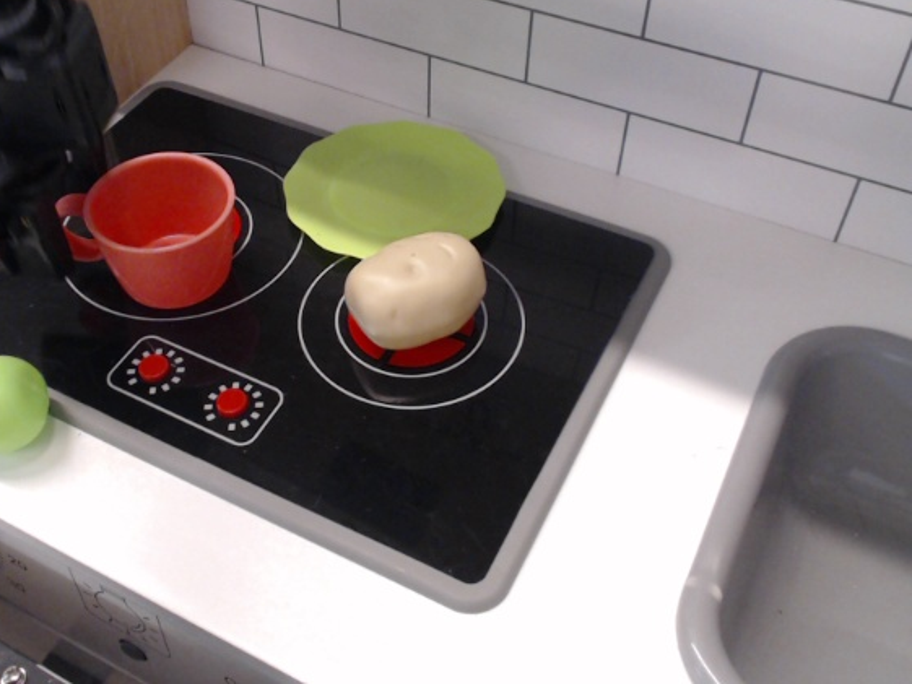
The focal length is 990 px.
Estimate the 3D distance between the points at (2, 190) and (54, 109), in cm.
3.3
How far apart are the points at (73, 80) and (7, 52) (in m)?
0.022
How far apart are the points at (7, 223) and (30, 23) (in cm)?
7.3
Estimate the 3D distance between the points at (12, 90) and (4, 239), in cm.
5.5
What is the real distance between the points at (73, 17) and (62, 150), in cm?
4.8
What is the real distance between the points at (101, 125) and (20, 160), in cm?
3.1
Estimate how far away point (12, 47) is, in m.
0.322
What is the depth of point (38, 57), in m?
0.324
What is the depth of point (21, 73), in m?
0.330
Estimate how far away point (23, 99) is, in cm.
33.9
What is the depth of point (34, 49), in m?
0.321
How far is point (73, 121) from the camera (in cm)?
34.4
